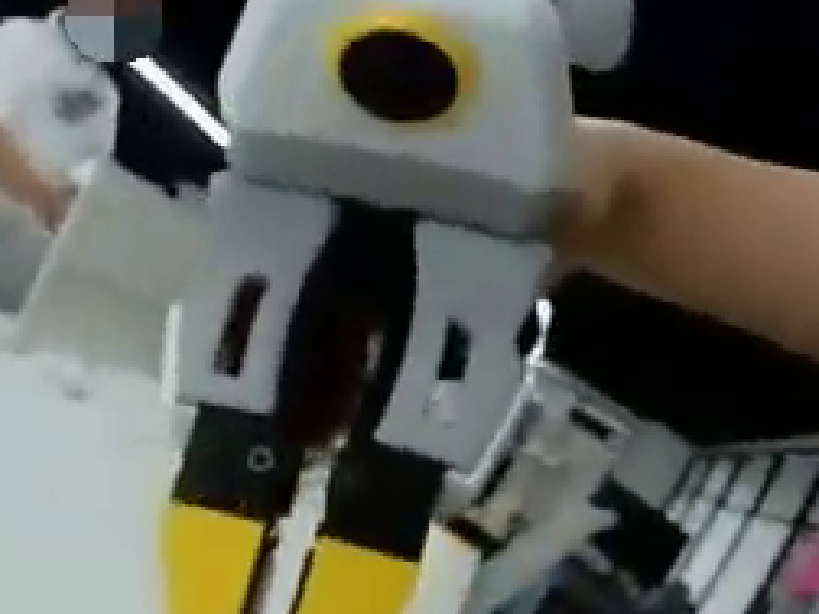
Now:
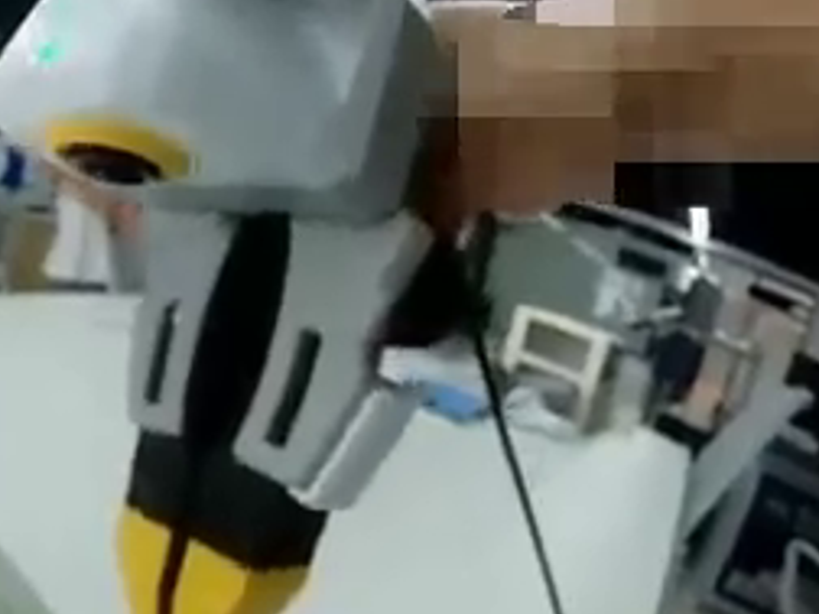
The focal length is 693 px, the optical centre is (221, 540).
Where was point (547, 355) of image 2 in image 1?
hidden
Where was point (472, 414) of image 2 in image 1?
hidden
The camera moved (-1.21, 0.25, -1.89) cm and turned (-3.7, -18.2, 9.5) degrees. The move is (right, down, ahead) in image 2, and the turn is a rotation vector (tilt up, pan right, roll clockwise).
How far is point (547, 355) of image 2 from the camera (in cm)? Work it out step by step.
In image 1: hidden, so can't triangulate
Estimated depth ≈ 121.1 cm
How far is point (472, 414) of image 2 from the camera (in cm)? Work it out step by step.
In image 1: hidden, so can't triangulate
Estimated depth ≈ 102.6 cm
